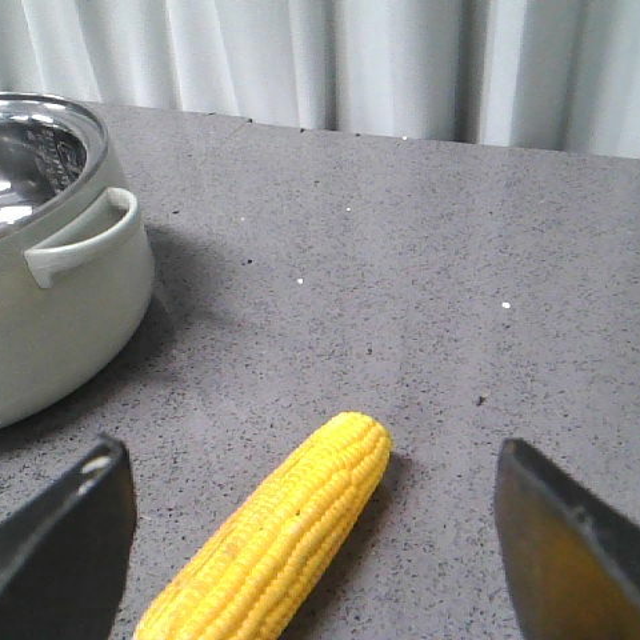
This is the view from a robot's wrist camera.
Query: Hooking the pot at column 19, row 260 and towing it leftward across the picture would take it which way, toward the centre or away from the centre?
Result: Away from the centre.
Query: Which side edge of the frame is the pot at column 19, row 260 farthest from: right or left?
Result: Right.
